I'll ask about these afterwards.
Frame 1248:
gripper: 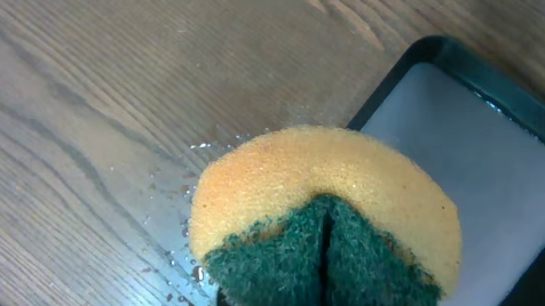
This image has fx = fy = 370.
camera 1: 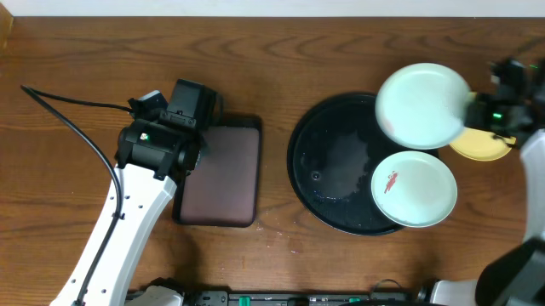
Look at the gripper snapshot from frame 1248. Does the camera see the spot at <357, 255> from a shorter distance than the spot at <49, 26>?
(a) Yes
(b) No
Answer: a
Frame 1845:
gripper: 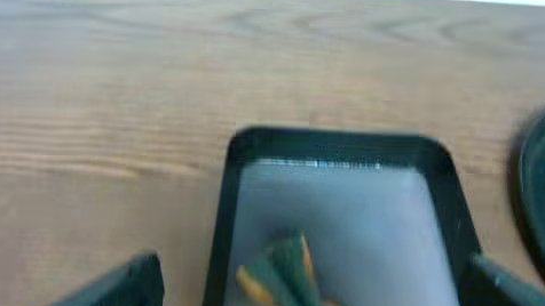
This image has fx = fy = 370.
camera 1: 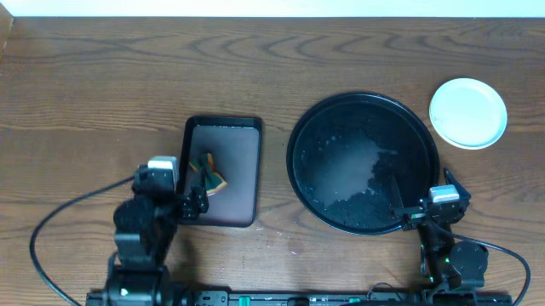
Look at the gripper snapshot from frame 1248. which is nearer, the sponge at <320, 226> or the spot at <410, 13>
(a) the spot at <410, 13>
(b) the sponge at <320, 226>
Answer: b
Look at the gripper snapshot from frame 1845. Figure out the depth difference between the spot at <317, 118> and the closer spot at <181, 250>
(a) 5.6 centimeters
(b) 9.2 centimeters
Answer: b
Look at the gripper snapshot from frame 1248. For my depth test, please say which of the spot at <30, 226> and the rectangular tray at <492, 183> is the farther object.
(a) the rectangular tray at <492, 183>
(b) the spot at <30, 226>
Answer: b
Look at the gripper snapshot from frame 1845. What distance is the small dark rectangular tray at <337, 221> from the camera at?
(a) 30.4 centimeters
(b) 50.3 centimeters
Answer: a
